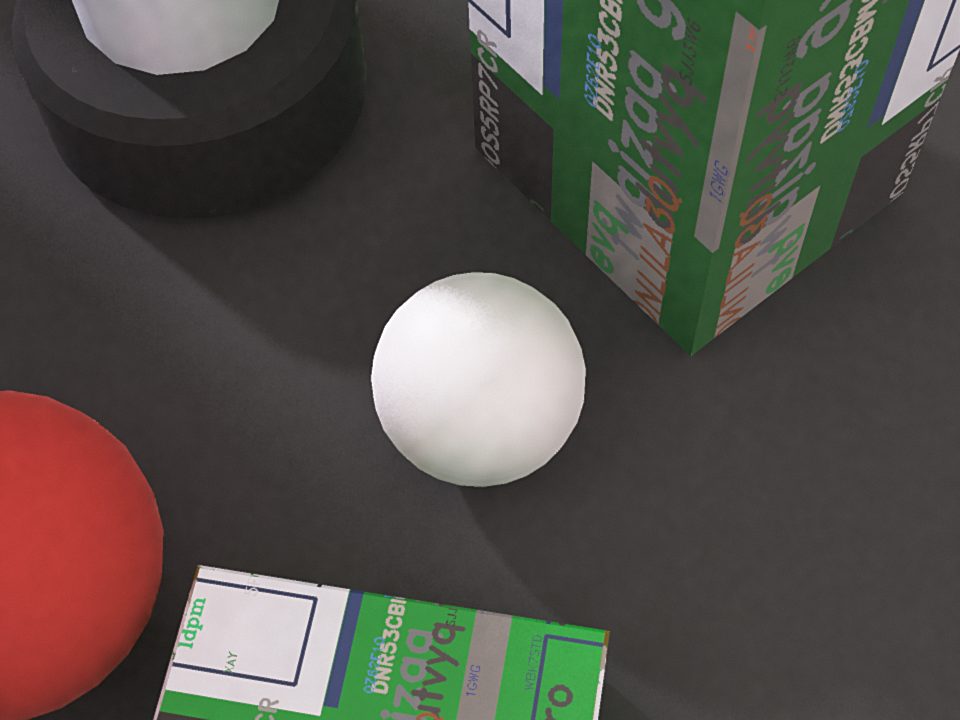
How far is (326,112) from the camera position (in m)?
0.323

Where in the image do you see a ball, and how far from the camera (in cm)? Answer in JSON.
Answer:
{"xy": [478, 379], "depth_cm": 26.6}

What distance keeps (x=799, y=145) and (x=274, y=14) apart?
0.122 meters

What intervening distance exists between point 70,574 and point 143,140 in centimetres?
10.5

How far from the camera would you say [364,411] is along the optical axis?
0.309 meters

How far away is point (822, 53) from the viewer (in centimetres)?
24.5

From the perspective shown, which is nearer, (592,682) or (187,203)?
(592,682)

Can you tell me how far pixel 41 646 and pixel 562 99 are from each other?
144 millimetres

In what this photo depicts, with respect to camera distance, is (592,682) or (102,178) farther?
(102,178)

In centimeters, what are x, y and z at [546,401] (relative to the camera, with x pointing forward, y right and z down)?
(27.1, 1.3, 0.8)

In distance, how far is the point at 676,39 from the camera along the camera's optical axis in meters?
0.243

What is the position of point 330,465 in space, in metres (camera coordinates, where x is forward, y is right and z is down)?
(0.303, -0.032, 0.022)

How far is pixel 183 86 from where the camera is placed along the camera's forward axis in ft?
1.014

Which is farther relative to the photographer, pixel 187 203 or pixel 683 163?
pixel 187 203

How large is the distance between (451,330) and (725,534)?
73mm

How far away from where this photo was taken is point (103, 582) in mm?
247

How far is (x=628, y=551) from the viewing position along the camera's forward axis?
0.292 meters

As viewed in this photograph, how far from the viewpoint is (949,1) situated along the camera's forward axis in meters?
0.267
